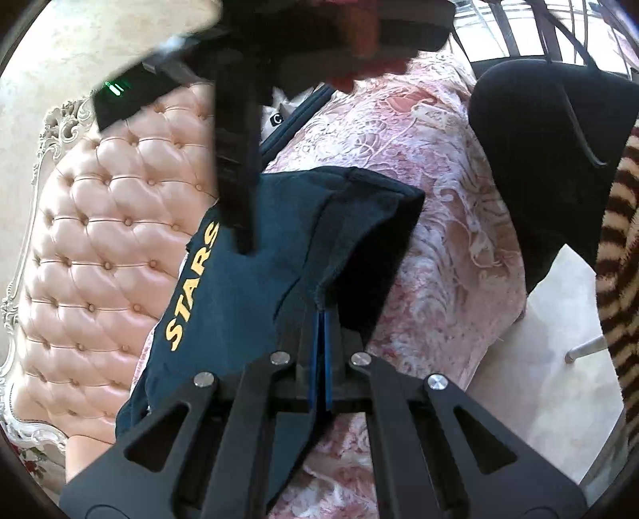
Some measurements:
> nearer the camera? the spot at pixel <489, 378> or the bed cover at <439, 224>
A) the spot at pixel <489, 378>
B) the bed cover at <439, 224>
B
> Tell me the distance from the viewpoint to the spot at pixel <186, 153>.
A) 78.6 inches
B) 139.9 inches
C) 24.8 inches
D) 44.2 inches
C
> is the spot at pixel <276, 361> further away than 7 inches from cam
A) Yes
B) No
B
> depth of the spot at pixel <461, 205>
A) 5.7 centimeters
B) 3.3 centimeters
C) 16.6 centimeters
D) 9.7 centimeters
C
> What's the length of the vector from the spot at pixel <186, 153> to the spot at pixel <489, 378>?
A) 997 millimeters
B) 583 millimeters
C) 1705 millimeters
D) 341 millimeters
A
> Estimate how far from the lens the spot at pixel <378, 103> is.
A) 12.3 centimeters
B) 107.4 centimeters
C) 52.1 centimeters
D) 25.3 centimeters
D
